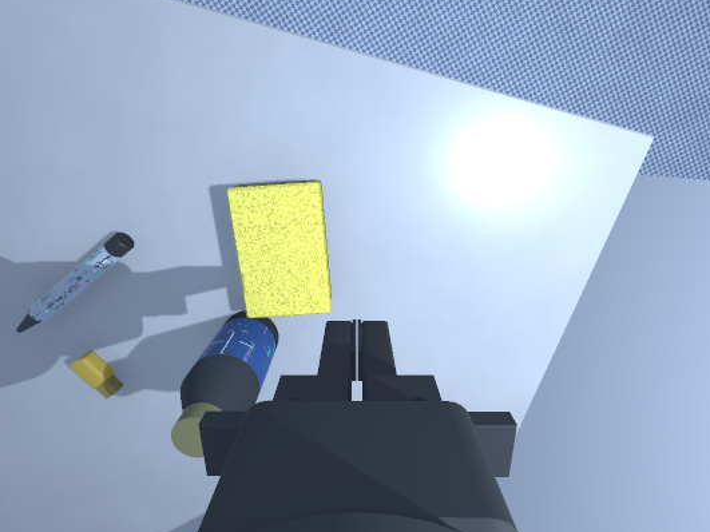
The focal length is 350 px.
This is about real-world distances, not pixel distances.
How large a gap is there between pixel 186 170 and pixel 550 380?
28.14 inches

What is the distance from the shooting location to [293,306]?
29.2 centimetres

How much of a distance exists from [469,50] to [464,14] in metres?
0.081

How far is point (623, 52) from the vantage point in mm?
854

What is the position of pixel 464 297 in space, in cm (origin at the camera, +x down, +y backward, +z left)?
(2.8, -32.4, -10.1)

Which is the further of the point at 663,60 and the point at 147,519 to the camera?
the point at 663,60

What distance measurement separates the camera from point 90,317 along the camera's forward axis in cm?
32.5

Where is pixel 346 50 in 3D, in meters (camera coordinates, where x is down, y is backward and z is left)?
(-0.165, -0.258, 0.006)

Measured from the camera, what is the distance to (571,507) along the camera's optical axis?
577 mm

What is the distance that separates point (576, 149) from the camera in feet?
0.929

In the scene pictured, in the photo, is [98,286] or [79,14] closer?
[79,14]

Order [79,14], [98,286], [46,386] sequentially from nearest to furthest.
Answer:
[79,14], [98,286], [46,386]

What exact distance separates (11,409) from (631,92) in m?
1.322

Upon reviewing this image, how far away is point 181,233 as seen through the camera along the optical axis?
301mm

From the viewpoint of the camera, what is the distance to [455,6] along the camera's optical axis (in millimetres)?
816

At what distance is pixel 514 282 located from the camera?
0.320 metres

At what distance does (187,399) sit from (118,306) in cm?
14.9
